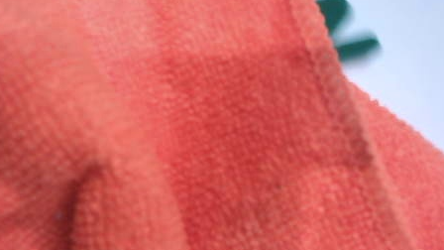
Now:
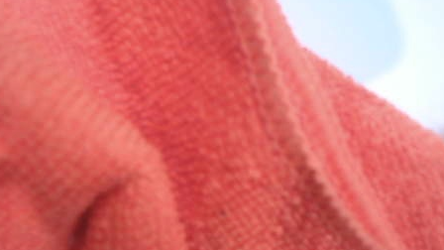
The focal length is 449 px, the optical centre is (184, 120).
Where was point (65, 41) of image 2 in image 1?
moved
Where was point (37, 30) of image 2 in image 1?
moved
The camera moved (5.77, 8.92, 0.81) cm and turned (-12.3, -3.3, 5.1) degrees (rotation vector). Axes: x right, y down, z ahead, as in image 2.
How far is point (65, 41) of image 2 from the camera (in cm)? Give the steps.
In image 1: it moved, so can't triangulate
Depth ≈ 9.2 cm
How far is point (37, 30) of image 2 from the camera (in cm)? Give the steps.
In image 1: it moved, so can't triangulate
Depth ≈ 9.0 cm
